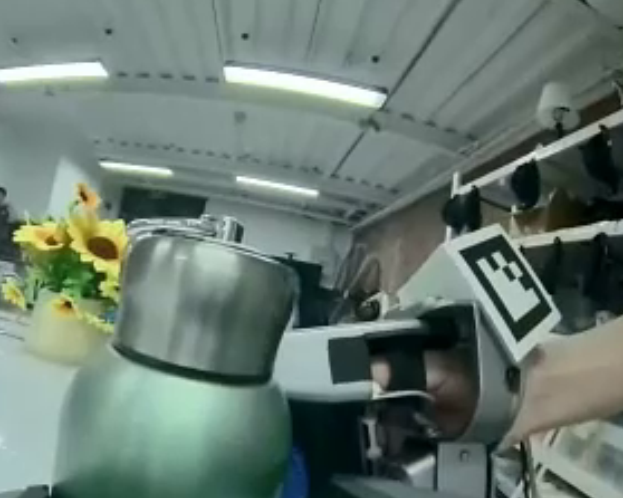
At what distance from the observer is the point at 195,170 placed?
4998mm

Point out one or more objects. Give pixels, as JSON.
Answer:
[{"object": "bottle", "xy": [166, 454]}]

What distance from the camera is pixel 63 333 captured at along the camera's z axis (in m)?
0.276

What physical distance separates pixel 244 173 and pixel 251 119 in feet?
4.252

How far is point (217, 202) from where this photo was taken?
5260mm

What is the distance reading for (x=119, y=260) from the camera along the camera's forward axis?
0.314 m

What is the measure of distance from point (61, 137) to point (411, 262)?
494.3 centimetres

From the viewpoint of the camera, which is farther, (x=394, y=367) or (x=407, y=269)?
(x=407, y=269)

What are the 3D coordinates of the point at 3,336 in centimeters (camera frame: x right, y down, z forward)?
(-37.2, 9.6, 28.8)

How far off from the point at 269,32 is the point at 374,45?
2.571ft

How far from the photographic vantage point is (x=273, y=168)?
5187 mm

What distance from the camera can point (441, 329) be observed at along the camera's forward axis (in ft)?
0.559

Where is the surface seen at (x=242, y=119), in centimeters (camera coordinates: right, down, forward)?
(-73.1, -152.5, 386.9)

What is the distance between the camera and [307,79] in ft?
8.112

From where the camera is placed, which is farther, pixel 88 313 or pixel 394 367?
pixel 88 313

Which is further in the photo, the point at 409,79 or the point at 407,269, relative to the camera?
the point at 407,269

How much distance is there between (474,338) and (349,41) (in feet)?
9.475

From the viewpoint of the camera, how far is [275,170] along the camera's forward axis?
5.194 metres
